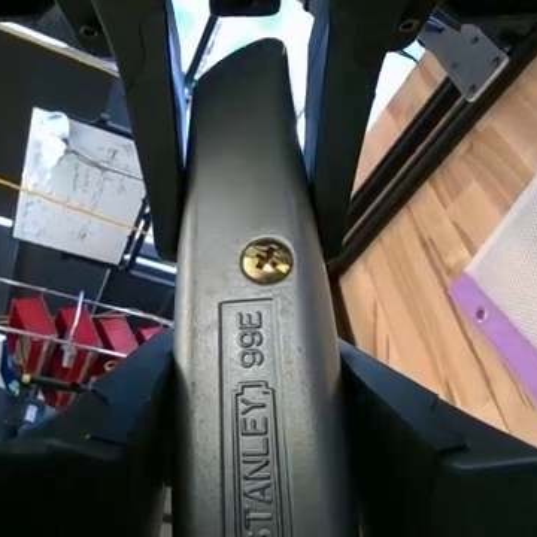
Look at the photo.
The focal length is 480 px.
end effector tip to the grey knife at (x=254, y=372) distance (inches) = 1
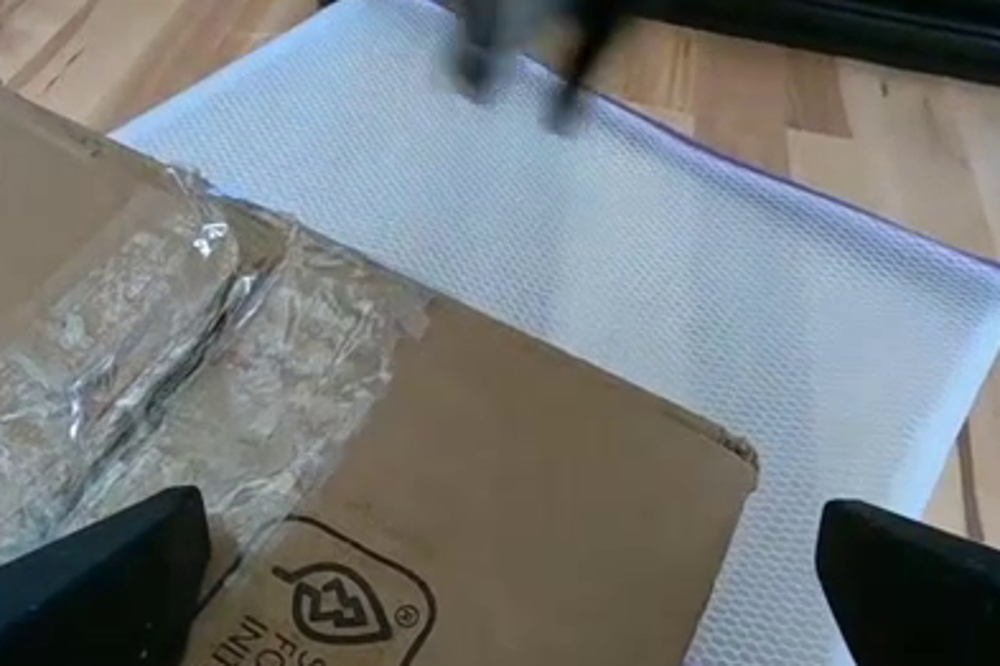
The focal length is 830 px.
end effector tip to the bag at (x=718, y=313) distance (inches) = 9
